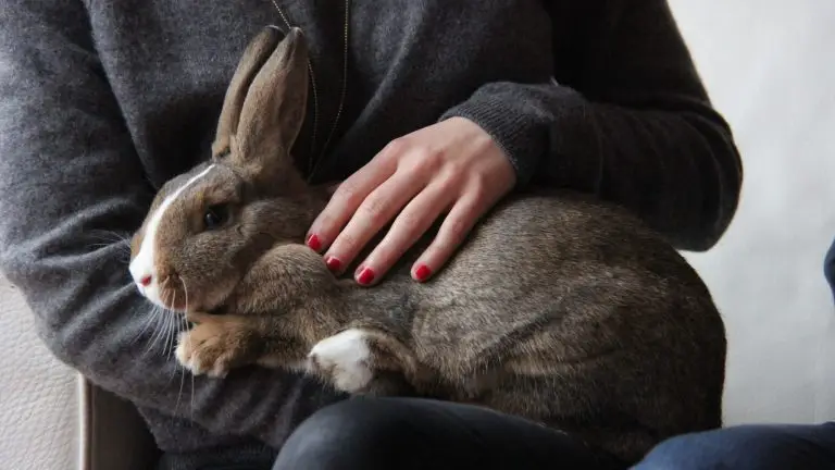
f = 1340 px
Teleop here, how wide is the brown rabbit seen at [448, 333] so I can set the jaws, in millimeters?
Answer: 149
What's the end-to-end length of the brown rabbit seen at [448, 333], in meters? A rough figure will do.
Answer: 0.41
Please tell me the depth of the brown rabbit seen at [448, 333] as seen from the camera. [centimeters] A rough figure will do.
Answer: 92
